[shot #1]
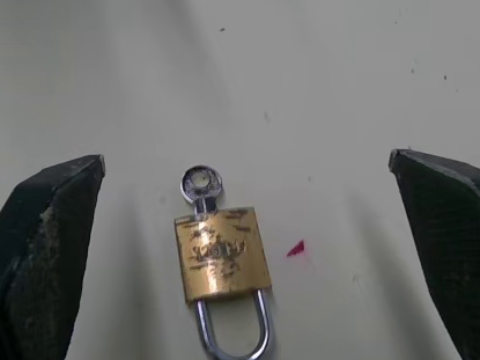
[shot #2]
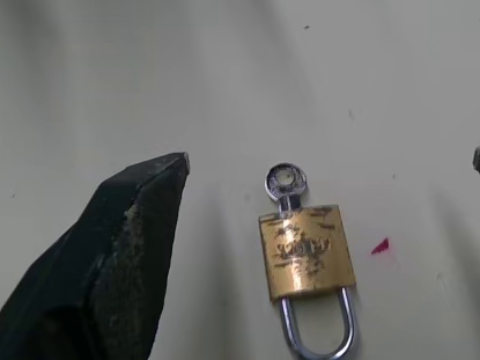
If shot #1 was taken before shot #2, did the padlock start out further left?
yes
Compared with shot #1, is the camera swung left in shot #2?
yes
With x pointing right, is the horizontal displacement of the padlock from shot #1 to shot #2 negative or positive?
positive
